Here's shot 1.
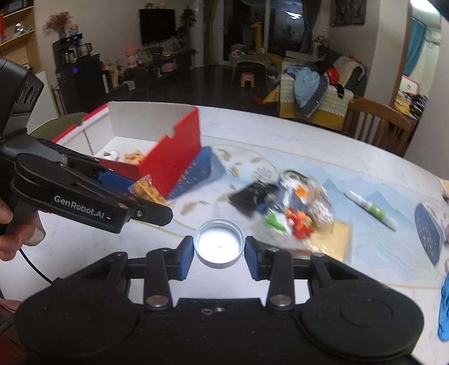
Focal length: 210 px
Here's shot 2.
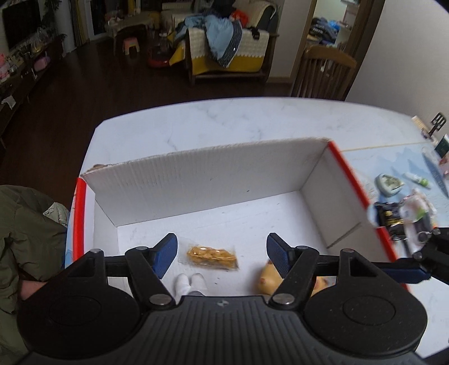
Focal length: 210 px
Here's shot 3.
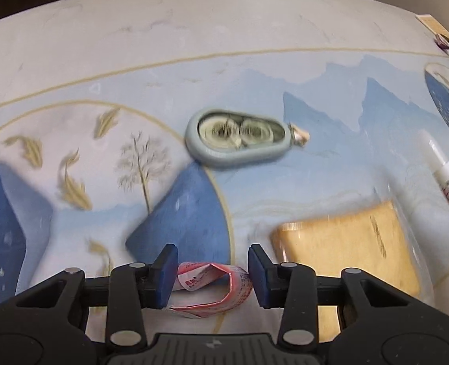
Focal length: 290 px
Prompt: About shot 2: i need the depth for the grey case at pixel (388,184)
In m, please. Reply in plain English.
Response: That's 0.33 metres.

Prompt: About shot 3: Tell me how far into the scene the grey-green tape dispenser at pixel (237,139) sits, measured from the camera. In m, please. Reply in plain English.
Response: Close to 0.22 metres.

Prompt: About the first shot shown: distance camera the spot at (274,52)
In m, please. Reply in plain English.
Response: The spot at (274,52) sits about 3.77 metres away.

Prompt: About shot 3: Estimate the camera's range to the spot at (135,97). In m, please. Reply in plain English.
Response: Roughly 0.24 metres.

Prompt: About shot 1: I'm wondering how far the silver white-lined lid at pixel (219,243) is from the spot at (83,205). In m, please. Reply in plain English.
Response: Estimated: 0.09 metres.

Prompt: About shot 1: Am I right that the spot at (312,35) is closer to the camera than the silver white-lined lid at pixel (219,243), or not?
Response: No.

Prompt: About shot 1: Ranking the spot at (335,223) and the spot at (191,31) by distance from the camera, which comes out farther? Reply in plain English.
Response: The spot at (191,31), by depth.

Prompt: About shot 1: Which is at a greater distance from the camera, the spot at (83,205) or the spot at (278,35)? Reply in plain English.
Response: The spot at (278,35) is further away.

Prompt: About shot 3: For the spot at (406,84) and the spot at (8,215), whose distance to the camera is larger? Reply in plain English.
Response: Probably the spot at (406,84).

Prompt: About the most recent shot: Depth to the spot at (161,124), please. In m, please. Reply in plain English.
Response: The spot at (161,124) sits about 0.23 metres away.

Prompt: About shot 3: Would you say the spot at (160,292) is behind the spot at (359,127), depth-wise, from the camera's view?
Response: No.

